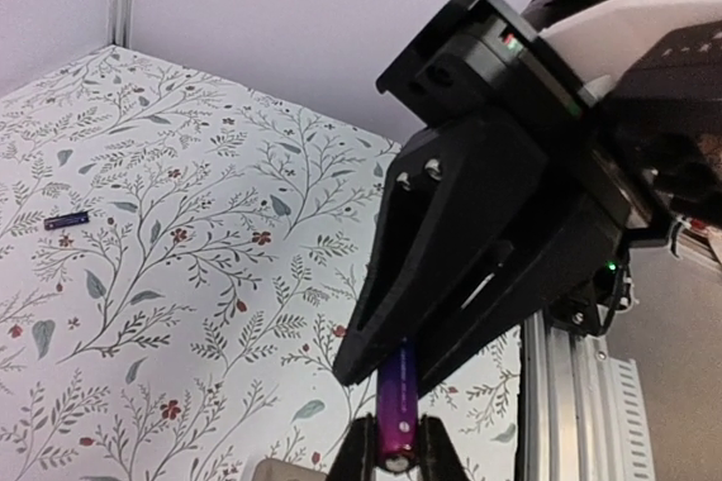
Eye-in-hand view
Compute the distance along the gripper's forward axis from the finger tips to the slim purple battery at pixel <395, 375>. Estimated 1.2 centimetres.
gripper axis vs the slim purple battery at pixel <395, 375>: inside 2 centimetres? Yes.
